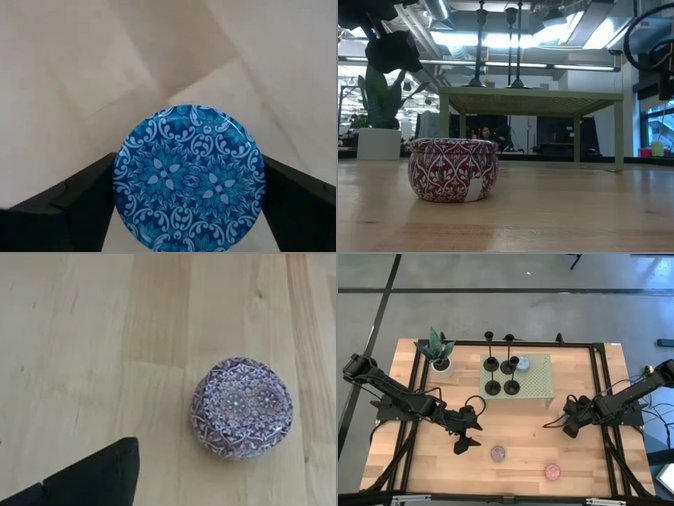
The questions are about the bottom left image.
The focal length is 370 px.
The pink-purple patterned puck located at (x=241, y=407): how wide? 6.5 cm.
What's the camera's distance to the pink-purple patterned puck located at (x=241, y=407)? 23.1 cm.
